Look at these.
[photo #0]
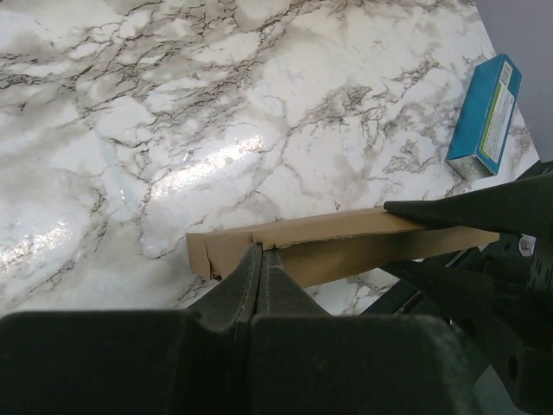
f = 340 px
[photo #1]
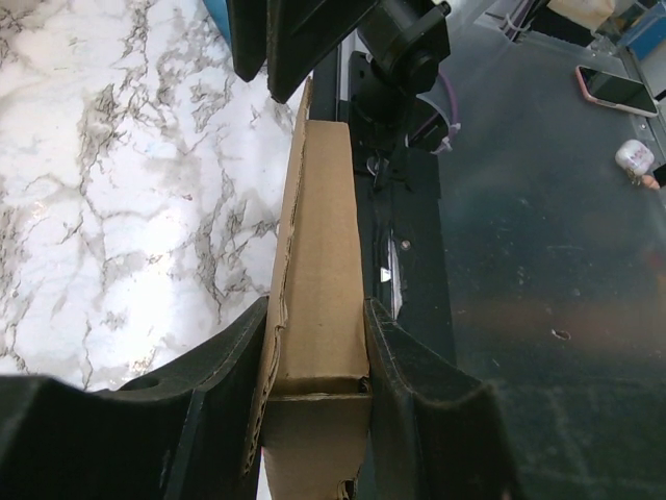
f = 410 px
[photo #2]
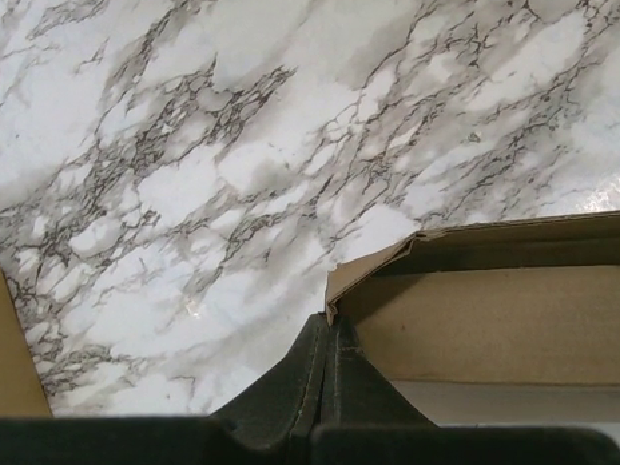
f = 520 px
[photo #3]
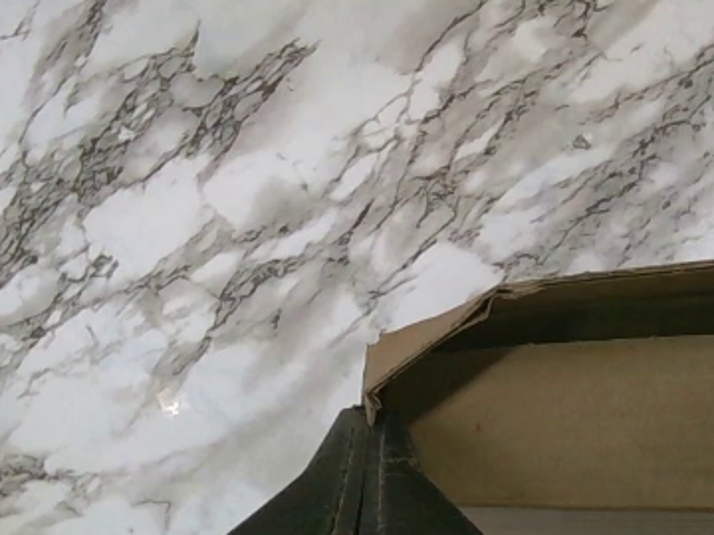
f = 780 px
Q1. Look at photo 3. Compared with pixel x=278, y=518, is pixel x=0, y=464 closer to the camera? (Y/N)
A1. N

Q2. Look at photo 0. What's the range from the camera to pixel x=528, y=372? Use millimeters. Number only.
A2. 102

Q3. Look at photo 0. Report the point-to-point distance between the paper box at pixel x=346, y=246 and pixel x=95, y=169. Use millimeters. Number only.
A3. 195

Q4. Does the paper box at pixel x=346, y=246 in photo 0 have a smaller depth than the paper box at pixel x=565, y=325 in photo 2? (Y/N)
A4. N

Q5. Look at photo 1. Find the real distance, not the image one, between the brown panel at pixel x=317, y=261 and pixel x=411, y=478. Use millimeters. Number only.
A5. 92

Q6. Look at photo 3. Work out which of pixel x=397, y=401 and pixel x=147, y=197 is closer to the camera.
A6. pixel x=397, y=401

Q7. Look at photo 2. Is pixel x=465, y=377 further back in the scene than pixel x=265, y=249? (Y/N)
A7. N

